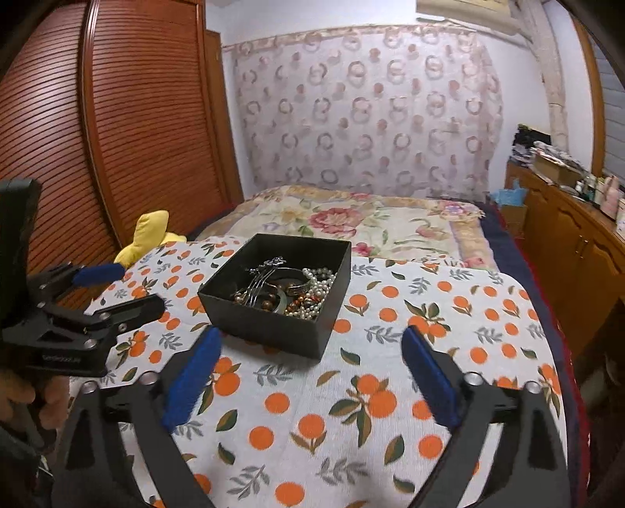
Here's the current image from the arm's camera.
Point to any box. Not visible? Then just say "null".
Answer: x=270, y=328
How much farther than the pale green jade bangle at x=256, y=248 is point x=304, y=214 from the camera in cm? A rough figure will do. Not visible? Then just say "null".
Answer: null
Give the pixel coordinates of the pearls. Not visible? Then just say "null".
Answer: x=316, y=289
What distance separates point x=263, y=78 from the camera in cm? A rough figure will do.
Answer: 164 cm
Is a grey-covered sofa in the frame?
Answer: no
